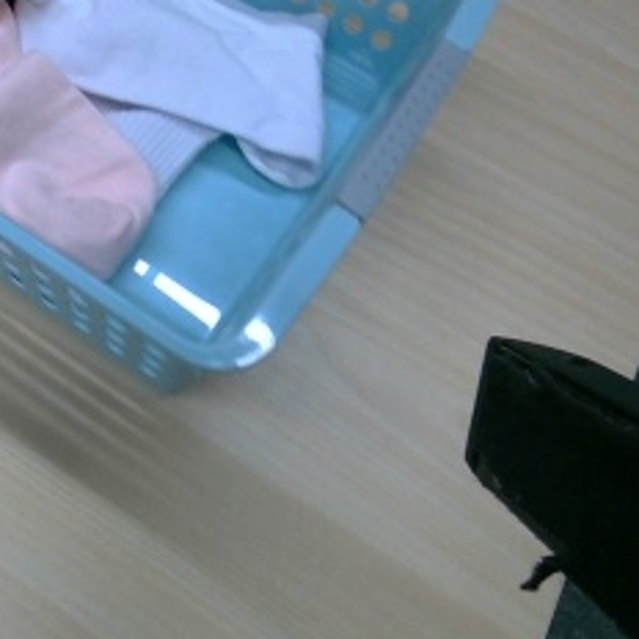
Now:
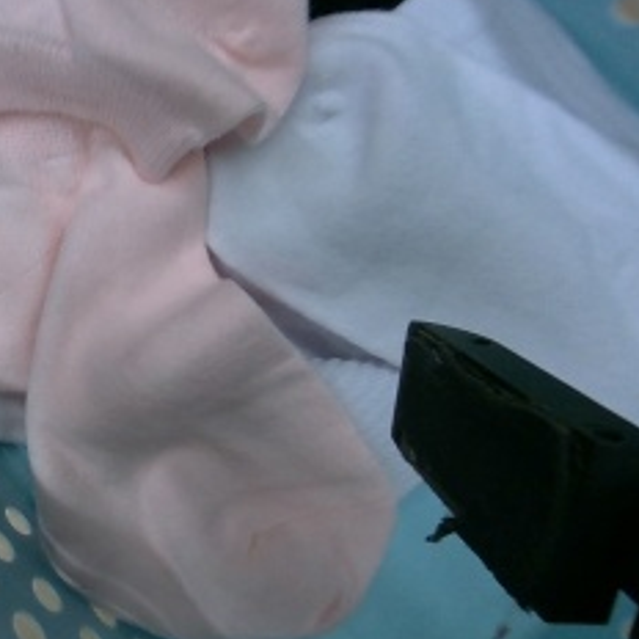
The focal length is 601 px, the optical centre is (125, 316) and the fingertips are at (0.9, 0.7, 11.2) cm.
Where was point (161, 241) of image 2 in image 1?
out of view
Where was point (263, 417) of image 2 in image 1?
[64, 132]
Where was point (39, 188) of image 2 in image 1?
out of view
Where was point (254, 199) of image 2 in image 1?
[42, 35]
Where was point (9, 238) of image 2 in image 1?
out of view
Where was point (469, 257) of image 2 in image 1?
[157, 41]
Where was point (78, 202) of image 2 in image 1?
out of view
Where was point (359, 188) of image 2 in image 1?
[95, 13]
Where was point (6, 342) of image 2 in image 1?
out of view
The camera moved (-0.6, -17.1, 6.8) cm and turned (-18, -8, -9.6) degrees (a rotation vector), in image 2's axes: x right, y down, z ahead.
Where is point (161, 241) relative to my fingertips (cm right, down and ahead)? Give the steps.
Same point in image 1: out of view, so can't triangulate
Estimated depth ≈ 13.9 cm
Right of the camera = (x − centre x) × depth / focal length = (161 − 125) × 13.9 / 601 = 0.8 cm
Down from the camera = (y − centre y) × depth / focal length = (241 − 316) × 13.9 / 601 = -1.7 cm
Offset = (right, down, depth) − fingertips = (0.8, -1.7, 13.9) − (0.9, 0.7, 11.2) = (-0.1, -2.4, 2.7) cm
Would the fingertips close on that exact spot? no
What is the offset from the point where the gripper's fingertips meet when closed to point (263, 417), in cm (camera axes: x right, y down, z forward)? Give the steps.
Same point in image 1: (64, 132)
Lens distortion: small
Without the rotation = (64, 132) rotated by (18, 8, 9.6) degrees = (200, -106)
Parallax in y = -106 − 417 = -523 px
Pixels from centre = -106 − 316 = -422 px
Depth = (focal length × move down − pixels from centre × move ahead) / parallax = (601 × (-17.1) − (-422) × 6.8) / (-523) = (-10277.1 − (-2869.6)) / (-523) = -7407.5 / (-523) = 14.2 cm
Right of the camera = (x − centre x) × depth / focal length = (263 − 125) × 14.2 / 601 = 3.3 cm
Down from the camera = (y − centre y) × depth / focal length = (417 − 316) × 14.2 / 601 = 2.4 cm
Offset = (right, down, depth) − fingertips = (3.3, 2.4, 14.2) − (0.9, 0.7, 11.2) = (2.4, 1.7, 3.0) cm
Would the fingertips close on that exact spot? no
